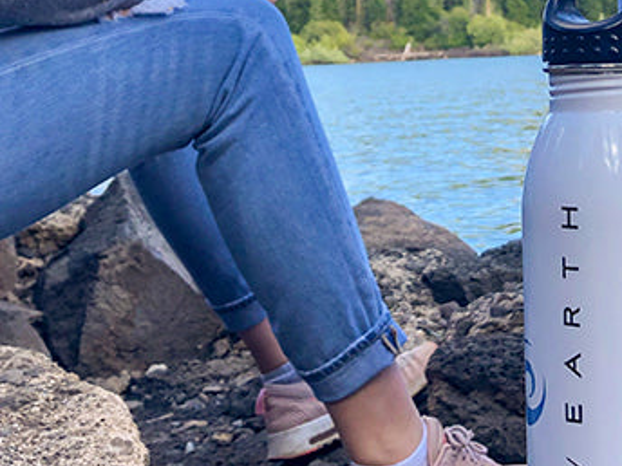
Operator: Where along the depth axis is the denim cuff near (357, 363), counting from the camera? Answer in a sentence.
Robot: The distance from the camera to the denim cuff near (357, 363) comes out to 1.39 m.
